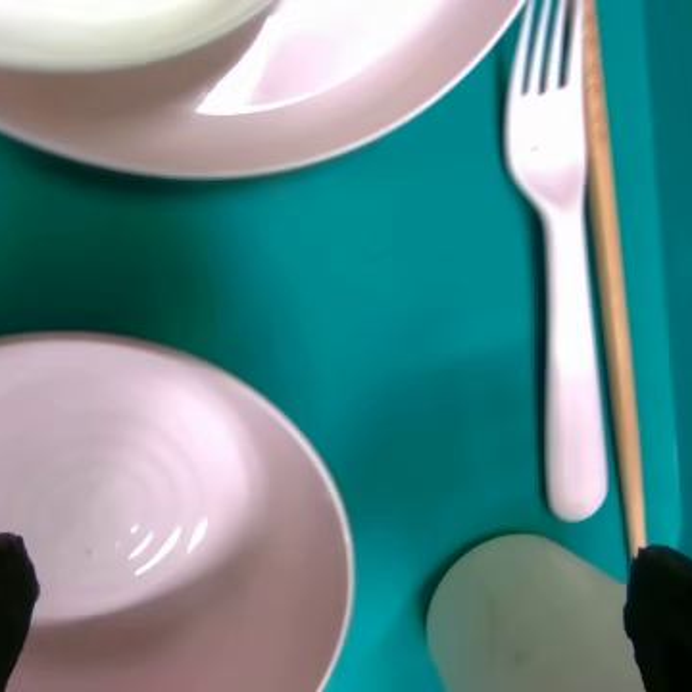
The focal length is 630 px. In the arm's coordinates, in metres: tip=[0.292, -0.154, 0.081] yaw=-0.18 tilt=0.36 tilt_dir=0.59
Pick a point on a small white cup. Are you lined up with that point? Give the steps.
Small white cup: pixel (533, 616)
Going straight down, the gripper lands at: (257, 423)
Error right in the image ~ 0.070 m
Error up in the image ~ -0.051 m
Image right, in the arm's axes = (cos(yaw), sin(yaw)) = (cos(-0.18), sin(-0.18)) = (0.984, -0.179)
Image up, in the arm's axes = (-sin(yaw), cos(yaw)) = (0.179, 0.984)
Move = error right * image right + error up * image up = 0.070 * (0.984, -0.179) + (-0.051) * (0.179, 0.984) = (0.060, -0.063) m
Goal = tip + move = (0.292, -0.154) + (0.060, -0.063) = (0.352, -0.217) m
Length of the move = sqrt(0.060**2 + (-0.063)**2) = 0.087 m
Lined up (within 0.02 m)? 0.087 >= 0.02, so no
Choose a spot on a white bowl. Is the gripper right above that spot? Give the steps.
White bowl: pixel (33, 508)
Going straight down, the gripper lands at: (257, 423)
Error right in the image ~ -0.058 m
Error up in the image ~ -0.025 m
Image right, in the arm's axes = (cos(yaw), sin(yaw)) = (cos(-0.18), sin(-0.18)) = (0.984, -0.179)
Image up, in the arm's axes = (-sin(yaw), cos(yaw)) = (0.179, 0.984)
Move = error right * image right + error up * image up = -0.058 * (0.984, -0.179) + (-0.025) * (0.179, 0.984) = (-0.062, -0.014) m
Goal = tip + move = (0.292, -0.154) + (-0.062, -0.014) = (0.230, -0.168) m
Length of the move = sqrt((-0.062)**2 + (-0.014)**2) = 0.064 m
Lined up (within 0.02 m)? 0.064 >= 0.02, so no
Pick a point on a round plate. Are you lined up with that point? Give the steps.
Round plate: pixel (295, 116)
Going straight down, the gripper lands at: (257, 423)
Error right in the image ~ 0.012 m
Error up in the image ~ 0.076 m
Image right, in the arm's axes = (cos(yaw), sin(yaw)) = (cos(-0.18), sin(-0.18)) = (0.984, -0.179)
Image up, in the arm's axes = (-sin(yaw), cos(yaw)) = (0.179, 0.984)
Move = error right * image right + error up * image up = 0.012 * (0.984, -0.179) + 0.076 * (0.179, 0.984) = (0.025, 0.073) m
Goal = tip + move = (0.292, -0.154) + (0.025, 0.073) = (0.317, -0.081) m
Length of the move = sqrt(0.025**2 + 0.073**2) = 0.077 m
Lined up (within 0.02 m)? 0.077 >= 0.02, so no
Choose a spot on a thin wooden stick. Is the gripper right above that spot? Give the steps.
Thin wooden stick: pixel (610, 289)
Going straight down, the gripper lands at: (257, 423)
Error right in the image ~ 0.114 m
Error up in the image ~ 0.031 m
Image right, in the arm's axes = (cos(yaw), sin(yaw)) = (cos(-0.18), sin(-0.18)) = (0.984, -0.179)
Image up, in the arm's axes = (-sin(yaw), cos(yaw)) = (0.179, 0.984)
Move = error right * image right + error up * image up = 0.114 * (0.984, -0.179) + 0.031 * (0.179, 0.984) = (0.118, 0.010) m
Goal = tip + move = (0.292, -0.154) + (0.118, 0.010) = (0.410, -0.144) m
Length of the move = sqrt(0.118**2 + 0.010**2) = 0.118 m
Lined up (within 0.02 m)? 0.118 >= 0.02, so no
